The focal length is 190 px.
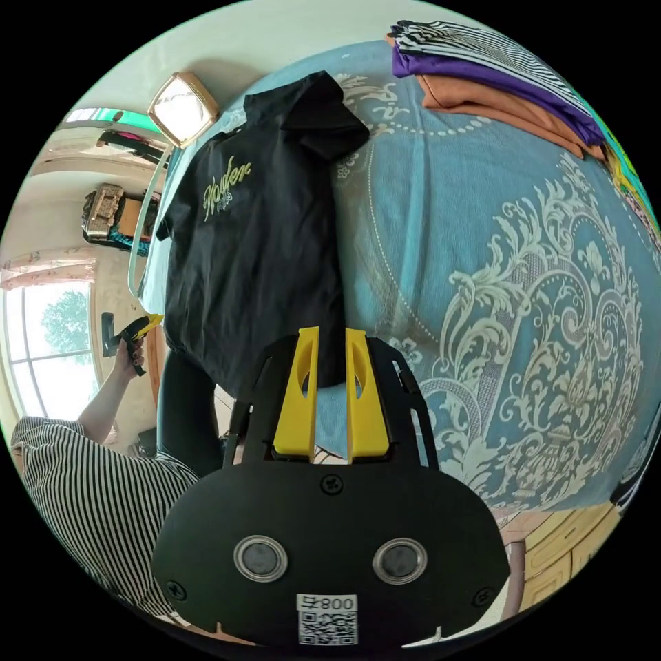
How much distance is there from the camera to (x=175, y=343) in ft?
1.421

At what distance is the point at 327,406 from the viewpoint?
0.867 ft

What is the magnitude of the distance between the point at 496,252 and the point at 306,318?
24.4 cm

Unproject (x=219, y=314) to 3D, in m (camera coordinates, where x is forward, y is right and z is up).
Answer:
(0.335, -0.221, 0.040)

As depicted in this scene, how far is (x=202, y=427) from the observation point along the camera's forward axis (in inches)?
17.16

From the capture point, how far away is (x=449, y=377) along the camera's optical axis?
0.608 ft

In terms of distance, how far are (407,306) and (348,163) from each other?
227 mm

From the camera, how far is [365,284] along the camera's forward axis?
22.4 centimetres

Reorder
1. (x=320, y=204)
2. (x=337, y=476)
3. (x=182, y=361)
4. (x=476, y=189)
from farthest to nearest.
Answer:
(x=182, y=361) → (x=320, y=204) → (x=476, y=189) → (x=337, y=476)

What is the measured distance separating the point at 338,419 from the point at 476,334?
20.7cm

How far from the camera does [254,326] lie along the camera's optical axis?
29.8cm

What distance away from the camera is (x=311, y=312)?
0.815 feet

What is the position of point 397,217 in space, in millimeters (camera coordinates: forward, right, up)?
(196, 76, 139)

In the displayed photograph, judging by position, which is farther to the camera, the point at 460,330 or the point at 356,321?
the point at 356,321

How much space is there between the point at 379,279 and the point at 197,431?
581 millimetres

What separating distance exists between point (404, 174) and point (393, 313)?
182 mm

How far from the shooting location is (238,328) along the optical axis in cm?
31.5

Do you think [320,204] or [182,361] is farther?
[182,361]

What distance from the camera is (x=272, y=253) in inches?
10.63

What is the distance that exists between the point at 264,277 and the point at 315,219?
0.117 meters

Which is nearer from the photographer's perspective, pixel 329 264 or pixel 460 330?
pixel 460 330

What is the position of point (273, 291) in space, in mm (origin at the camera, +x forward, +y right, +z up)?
(274, -88, 64)

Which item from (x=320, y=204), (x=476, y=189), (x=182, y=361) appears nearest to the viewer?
(x=476, y=189)
